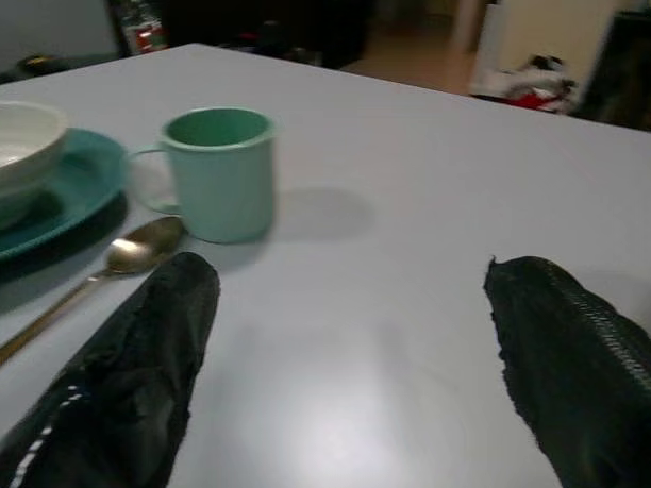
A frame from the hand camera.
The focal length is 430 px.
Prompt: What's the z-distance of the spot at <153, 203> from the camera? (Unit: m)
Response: 0.363 m

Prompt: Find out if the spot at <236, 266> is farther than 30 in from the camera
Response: no

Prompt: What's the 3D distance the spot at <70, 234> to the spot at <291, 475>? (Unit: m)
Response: 0.253 m

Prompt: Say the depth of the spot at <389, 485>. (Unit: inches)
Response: 7.6 in

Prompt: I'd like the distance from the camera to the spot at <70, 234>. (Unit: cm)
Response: 33.1 cm

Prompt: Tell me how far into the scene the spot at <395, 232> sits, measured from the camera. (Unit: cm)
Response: 34.4 cm

